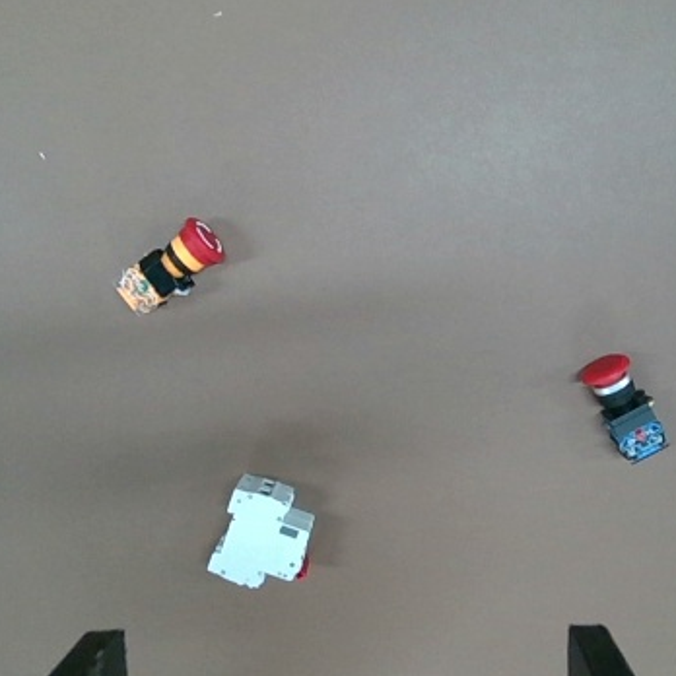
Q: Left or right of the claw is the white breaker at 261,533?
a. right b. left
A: b
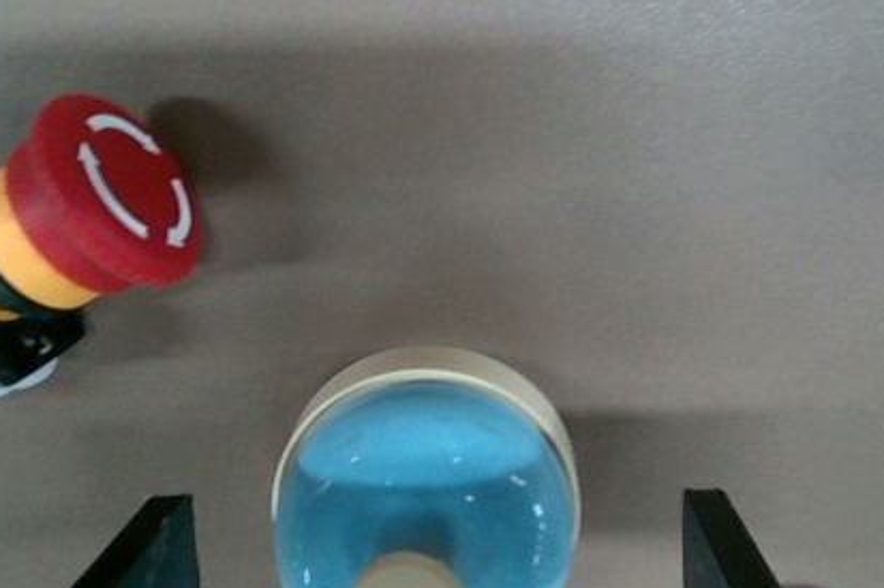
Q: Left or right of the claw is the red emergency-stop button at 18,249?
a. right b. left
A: b
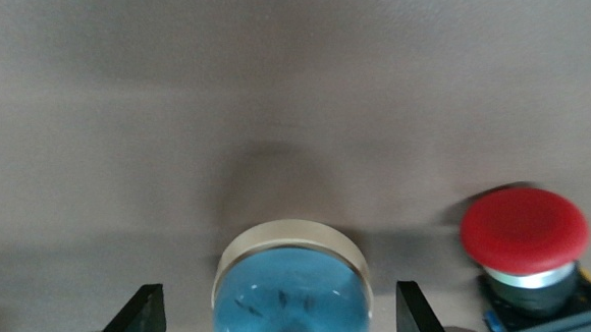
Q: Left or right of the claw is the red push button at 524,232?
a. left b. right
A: b
